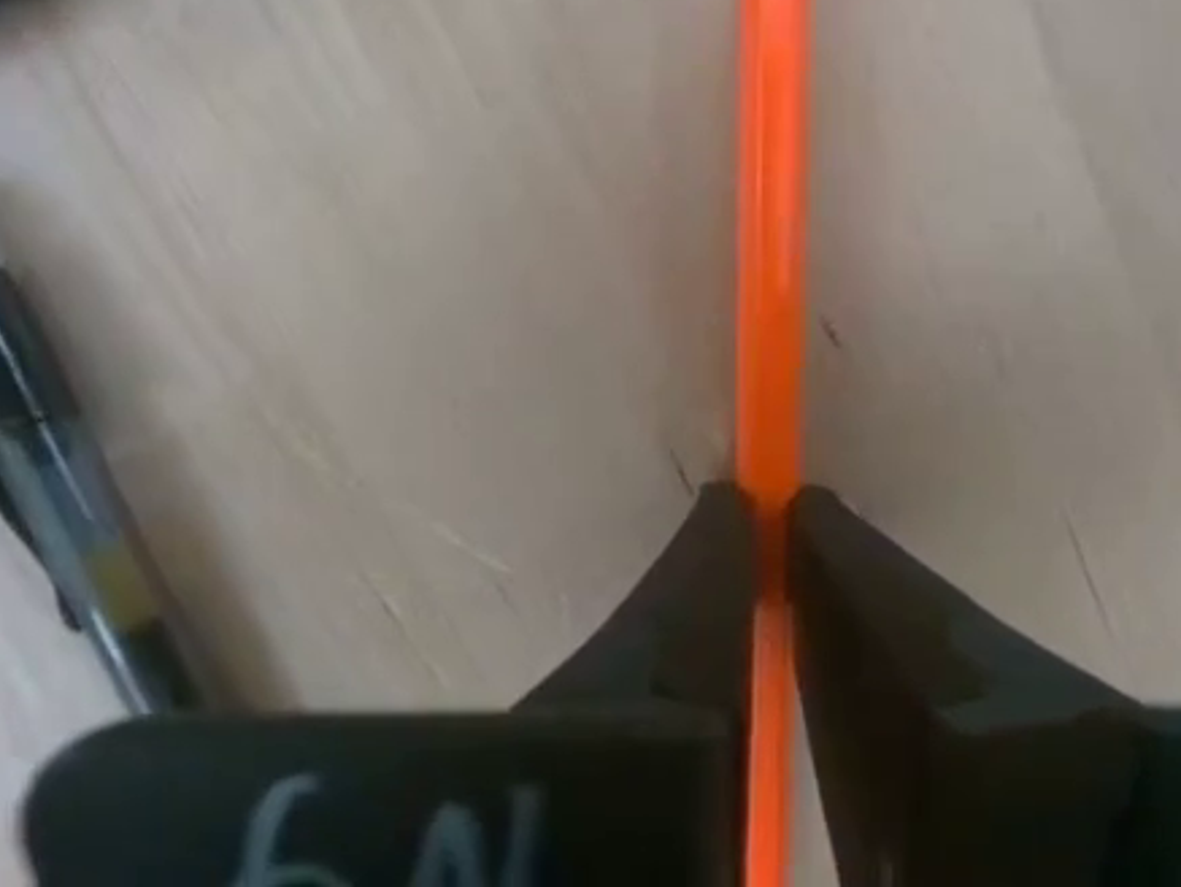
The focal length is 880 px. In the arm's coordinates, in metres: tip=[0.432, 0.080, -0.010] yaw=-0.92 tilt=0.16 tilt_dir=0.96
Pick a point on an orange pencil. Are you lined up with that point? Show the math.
Orange pencil: pixel (771, 185)
Going straight down, the gripper lands at: (766, 550)
Gap right in the image ≈ 0.000 m
Gap up in the image ≈ 0.044 m
Image right, in the arm's axes = (cos(yaw), sin(yaw)) = (cos(-0.92), sin(-0.92)) = (0.606, -0.796)
Image up, in the arm's axes = (-sin(yaw), cos(yaw)) = (0.796, 0.606)
Move = gap right × image right + gap up × image up = 0.000 × (0.606, -0.796) + 0.044 × (0.796, 0.606) = (0.035, 0.027) m
New position = tip + move = (0.432, 0.080) + (0.035, 0.027) = (0.467, 0.107) m
Length of the move = √(0.035² + 0.027²) = 0.044 m
Lined up (within 0.02 m)? 0.044 ≥ 0.02, so no
